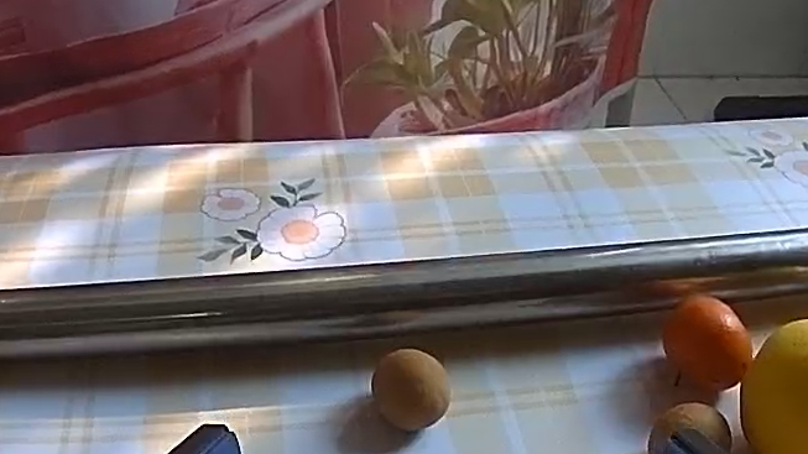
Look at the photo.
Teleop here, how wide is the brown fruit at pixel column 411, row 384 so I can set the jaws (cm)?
approximately 2.6 cm
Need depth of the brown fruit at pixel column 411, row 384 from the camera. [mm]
approximately 305 mm
